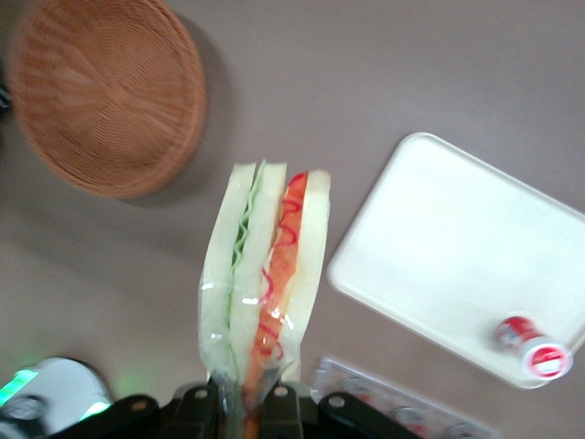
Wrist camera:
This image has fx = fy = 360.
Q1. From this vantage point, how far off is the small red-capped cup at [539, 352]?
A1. 44.3 cm

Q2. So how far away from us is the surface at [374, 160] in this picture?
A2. 51.2 cm

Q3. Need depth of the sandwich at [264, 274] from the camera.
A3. 13.2 cm

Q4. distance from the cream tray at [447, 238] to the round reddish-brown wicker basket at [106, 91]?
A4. 55.1 cm

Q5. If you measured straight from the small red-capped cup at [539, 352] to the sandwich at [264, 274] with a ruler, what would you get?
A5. 46.8 cm

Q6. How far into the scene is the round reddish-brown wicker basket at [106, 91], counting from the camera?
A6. 53.0 cm

